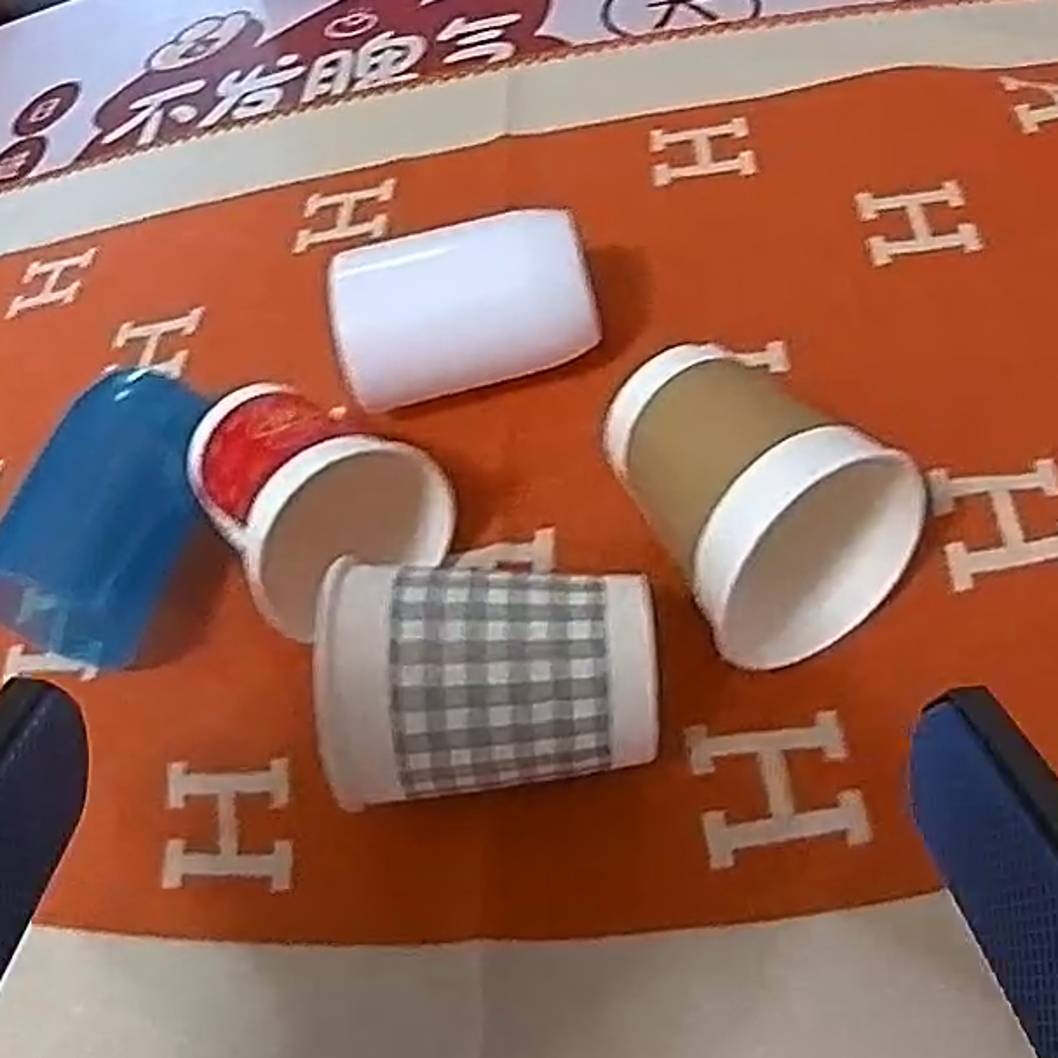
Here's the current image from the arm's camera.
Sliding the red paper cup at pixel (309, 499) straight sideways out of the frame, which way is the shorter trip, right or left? left
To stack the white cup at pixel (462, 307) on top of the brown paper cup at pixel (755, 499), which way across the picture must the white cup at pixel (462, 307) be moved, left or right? right
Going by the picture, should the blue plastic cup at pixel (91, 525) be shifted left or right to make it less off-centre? right
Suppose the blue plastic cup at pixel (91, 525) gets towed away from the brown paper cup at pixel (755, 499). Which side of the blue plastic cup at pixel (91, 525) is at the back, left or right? right
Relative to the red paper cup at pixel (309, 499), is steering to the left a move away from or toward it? toward
